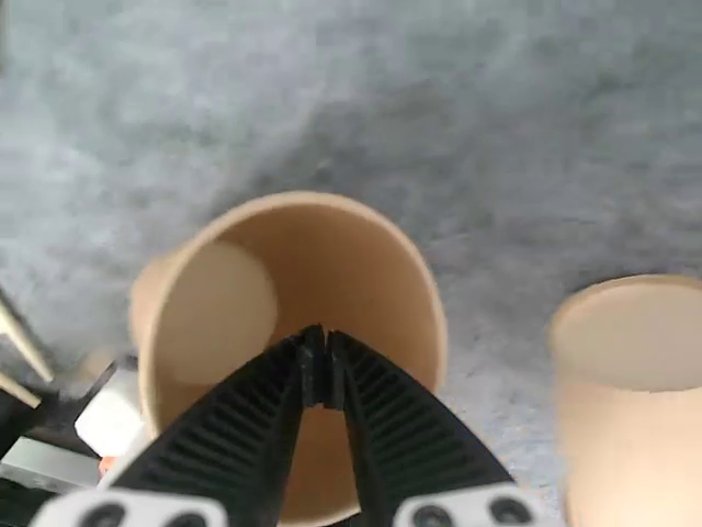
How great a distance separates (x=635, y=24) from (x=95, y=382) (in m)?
0.28

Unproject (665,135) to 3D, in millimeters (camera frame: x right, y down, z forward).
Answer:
(88, -34, 139)

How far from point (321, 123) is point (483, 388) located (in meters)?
0.13

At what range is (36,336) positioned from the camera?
0.25 meters

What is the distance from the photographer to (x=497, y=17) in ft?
0.42

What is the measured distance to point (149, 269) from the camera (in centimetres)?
19.7

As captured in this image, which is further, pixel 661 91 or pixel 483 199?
pixel 483 199

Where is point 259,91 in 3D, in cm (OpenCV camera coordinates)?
(-2.7, -5.1, 15.3)

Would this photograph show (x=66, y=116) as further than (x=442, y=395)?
No

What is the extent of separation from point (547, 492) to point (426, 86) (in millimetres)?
218

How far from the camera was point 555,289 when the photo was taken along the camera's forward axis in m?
0.18

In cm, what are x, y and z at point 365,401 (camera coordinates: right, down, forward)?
(0.4, 3.0, 10.3)

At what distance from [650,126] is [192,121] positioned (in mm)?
137

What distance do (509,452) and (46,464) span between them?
288mm

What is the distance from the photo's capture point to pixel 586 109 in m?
0.14

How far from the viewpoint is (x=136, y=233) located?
196 millimetres

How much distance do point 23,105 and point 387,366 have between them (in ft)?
0.50

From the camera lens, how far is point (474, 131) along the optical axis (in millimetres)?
148

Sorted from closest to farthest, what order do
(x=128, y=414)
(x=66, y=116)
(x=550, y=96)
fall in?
(x=550, y=96) → (x=66, y=116) → (x=128, y=414)

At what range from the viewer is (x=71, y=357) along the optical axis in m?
0.26

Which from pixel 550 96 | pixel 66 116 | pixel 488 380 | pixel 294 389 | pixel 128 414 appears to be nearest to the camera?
pixel 294 389

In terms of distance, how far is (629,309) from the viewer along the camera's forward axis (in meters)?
0.16

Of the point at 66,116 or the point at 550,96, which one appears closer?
the point at 550,96
